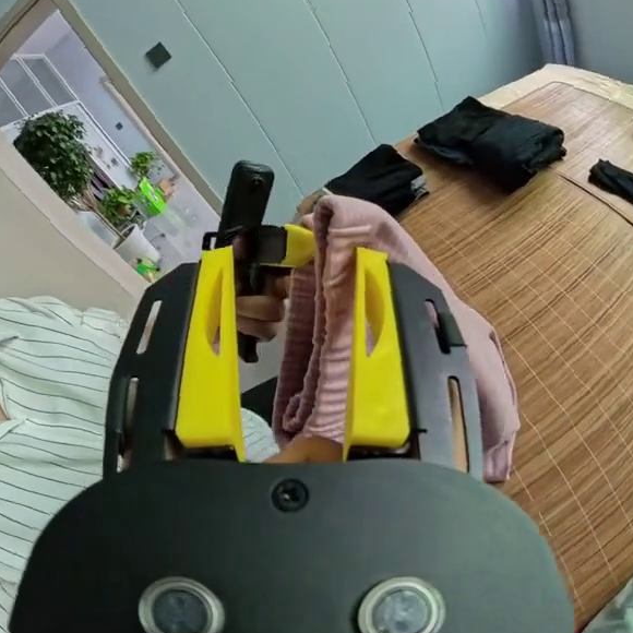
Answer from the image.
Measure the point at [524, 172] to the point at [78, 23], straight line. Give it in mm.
I get 1965 millimeters.
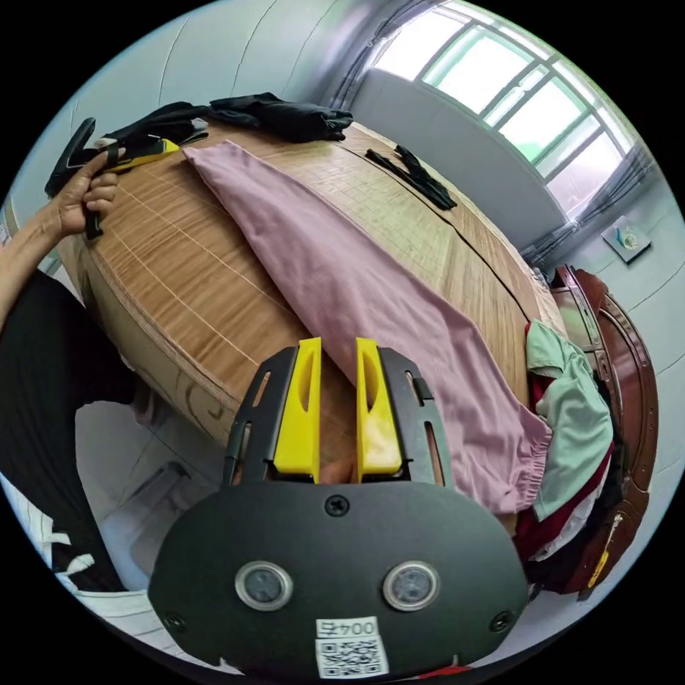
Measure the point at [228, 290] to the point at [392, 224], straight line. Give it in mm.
I get 372 millimeters.
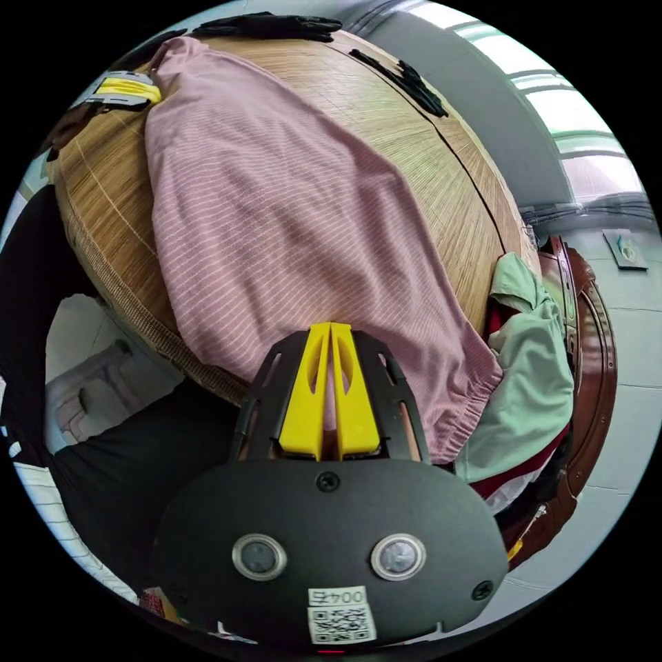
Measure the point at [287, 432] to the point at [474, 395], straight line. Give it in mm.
I get 298 millimeters.
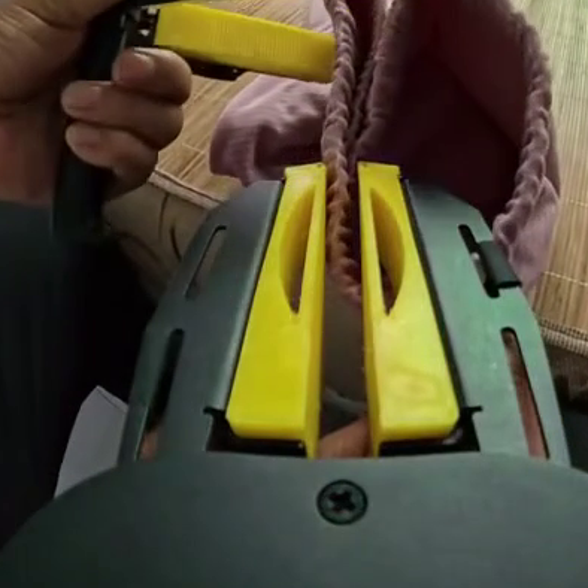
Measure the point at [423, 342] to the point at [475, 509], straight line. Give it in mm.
I get 32 millimeters.
